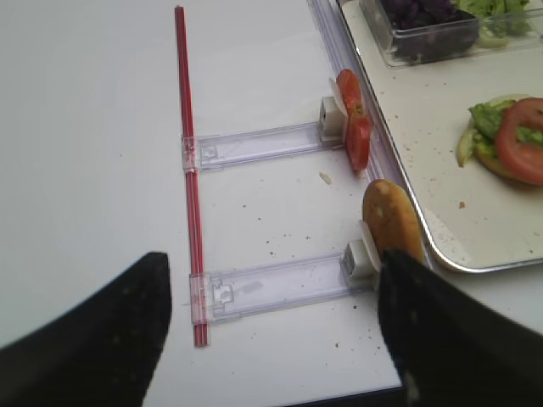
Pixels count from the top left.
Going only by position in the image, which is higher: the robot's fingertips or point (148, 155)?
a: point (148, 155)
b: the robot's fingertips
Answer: a
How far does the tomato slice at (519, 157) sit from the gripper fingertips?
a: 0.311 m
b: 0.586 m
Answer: a
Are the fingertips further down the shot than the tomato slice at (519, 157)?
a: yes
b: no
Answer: a
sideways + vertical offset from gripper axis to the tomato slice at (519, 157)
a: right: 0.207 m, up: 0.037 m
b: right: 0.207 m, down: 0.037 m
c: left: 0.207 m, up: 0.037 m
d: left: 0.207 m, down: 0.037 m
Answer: b
